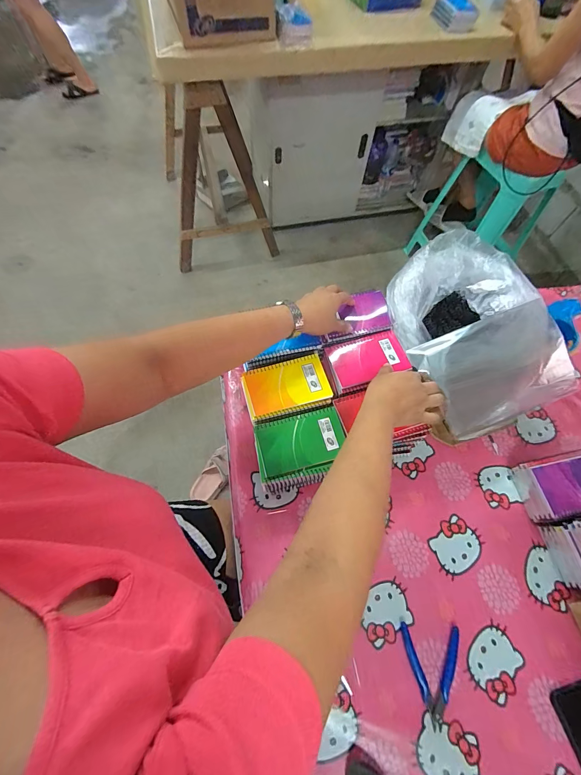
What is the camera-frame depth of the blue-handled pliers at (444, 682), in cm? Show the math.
Opposite edges: (402, 622), (439, 726)
True size parallel to the image plane: about 15.9 cm
Size in the image = sqrt((439 - 402)^2 + (726 - 622)^2) = 110 px
Focal length: about 330 px
Depth = focal length * true size / size in the image = 330 * 15.9 / 110 = 47.7 cm
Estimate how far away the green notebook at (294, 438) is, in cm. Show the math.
Opposite edges: (257, 455), (345, 434)
True size parallel to the image plane: about 14.1 cm
Size in the image = sqrt((345 - 257)^2 + (455 - 434)^2) = 90 px
Depth = focal length * true size / size in the image = 330 * 14.1 / 90 = 51.7 cm
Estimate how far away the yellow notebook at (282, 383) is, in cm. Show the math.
Opposite edges: (245, 399), (327, 377)
True size parallel to the image plane: about 14.1 cm
Size in the image = sqrt((327 - 245)^2 + (399 - 377)^2) = 85 px
Depth = focal length * true size / size in the image = 330 * 14.1 / 85 = 54.7 cm
